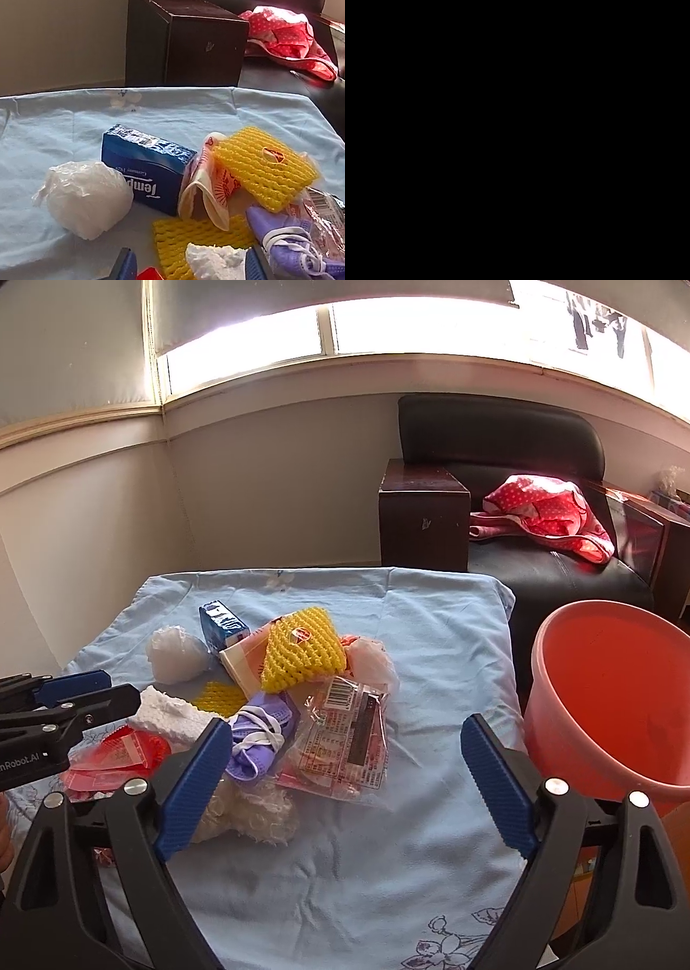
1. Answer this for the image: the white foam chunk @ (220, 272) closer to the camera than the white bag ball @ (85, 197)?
yes
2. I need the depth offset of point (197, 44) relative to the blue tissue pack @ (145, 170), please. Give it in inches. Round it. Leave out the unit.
15
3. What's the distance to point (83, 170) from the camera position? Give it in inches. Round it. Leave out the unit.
8
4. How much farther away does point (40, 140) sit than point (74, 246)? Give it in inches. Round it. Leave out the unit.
4
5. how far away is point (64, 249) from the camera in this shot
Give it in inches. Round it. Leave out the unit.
8
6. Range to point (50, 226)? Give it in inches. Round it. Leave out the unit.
9
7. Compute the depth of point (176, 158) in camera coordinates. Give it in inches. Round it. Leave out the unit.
9
